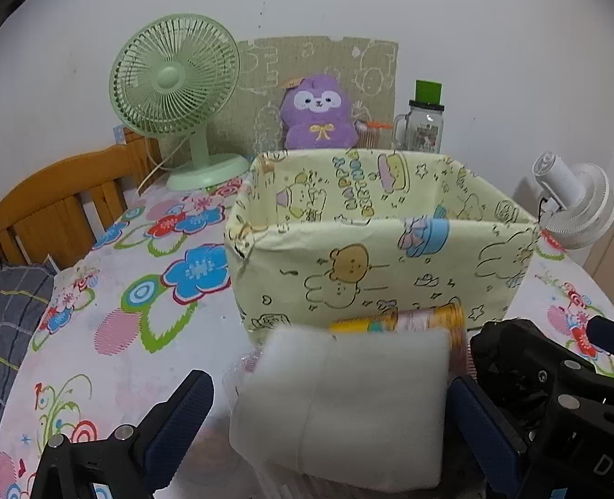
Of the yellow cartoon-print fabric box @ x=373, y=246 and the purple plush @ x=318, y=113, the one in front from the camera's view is the yellow cartoon-print fabric box.
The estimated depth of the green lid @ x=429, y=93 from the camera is 45.0 cm.
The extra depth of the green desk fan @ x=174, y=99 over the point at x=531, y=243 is 21.5 cm.
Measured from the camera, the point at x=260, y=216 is 20.1 cm away.
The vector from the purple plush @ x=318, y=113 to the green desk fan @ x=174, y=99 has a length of 26.0 cm.
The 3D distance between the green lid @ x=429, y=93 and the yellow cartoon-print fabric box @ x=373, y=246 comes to 48.1 cm.
